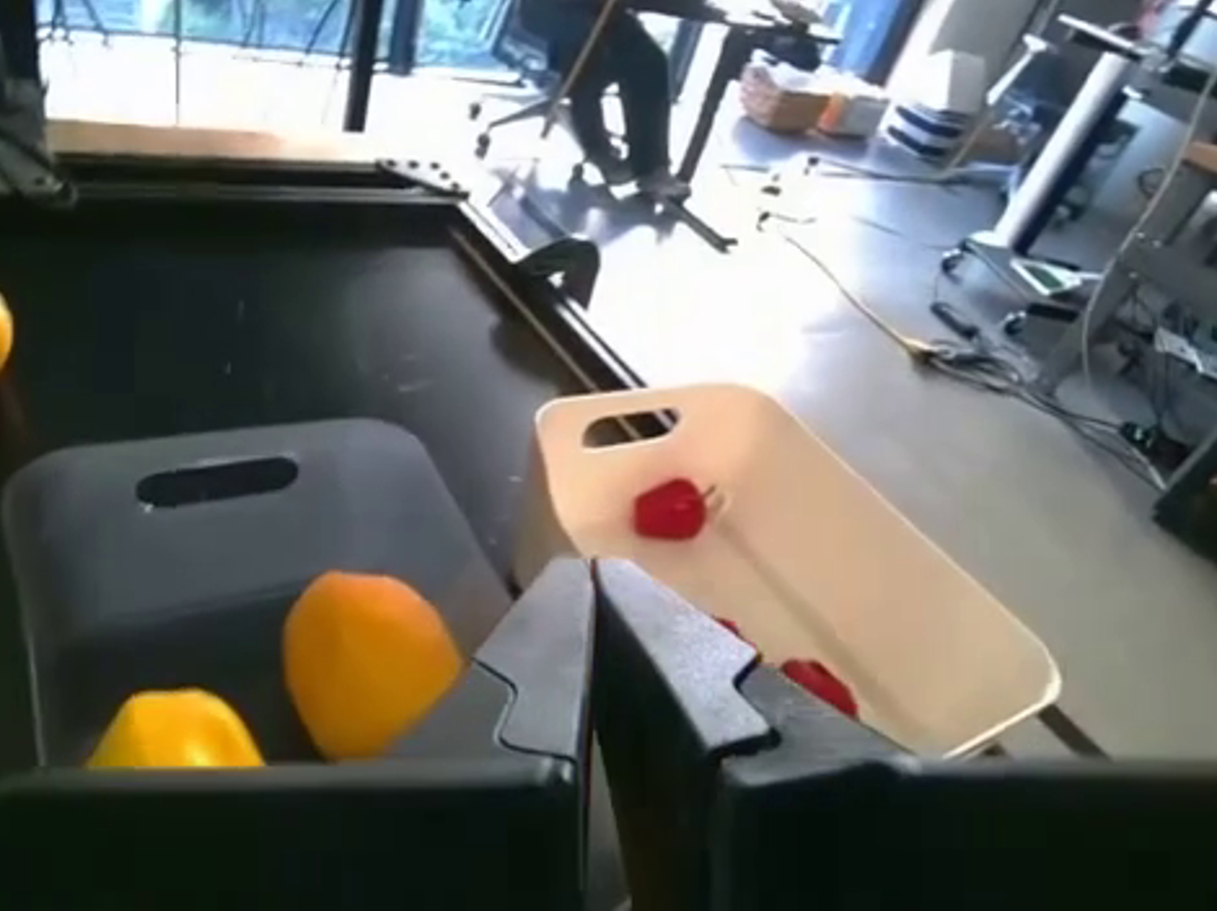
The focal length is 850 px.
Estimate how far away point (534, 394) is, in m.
0.52
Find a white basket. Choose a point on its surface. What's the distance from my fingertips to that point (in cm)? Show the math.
Where the fingertips would meet: pixel (602, 590), depth ≈ 10.9 cm
White basket: pixel (809, 562), depth ≈ 40.4 cm
Forward = object depth − fingertip depth = 40.4 − 10.9 = 29.5 cm
Right of the fingertips ≈ 12.8 cm
Down from the fingertips ≈ 3.7 cm
Straight-line distance = √(forward² + right² + down²) = √(29.5² + 12.8² + 3.7²) = 32.4 cm
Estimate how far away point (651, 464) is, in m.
0.42
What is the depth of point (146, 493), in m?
0.30
